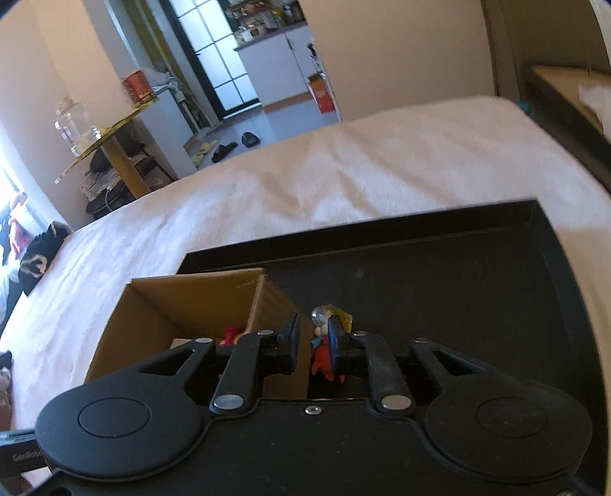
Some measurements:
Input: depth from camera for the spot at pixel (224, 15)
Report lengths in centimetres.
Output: About 212.6cm
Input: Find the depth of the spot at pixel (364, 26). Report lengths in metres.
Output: About 1.040m
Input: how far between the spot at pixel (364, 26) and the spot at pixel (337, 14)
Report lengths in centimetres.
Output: About 14.4cm
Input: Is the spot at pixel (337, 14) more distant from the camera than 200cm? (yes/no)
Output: No
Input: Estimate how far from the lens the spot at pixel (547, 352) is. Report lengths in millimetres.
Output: About 154mm
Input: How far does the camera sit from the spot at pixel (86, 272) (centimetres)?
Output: About 56.7cm
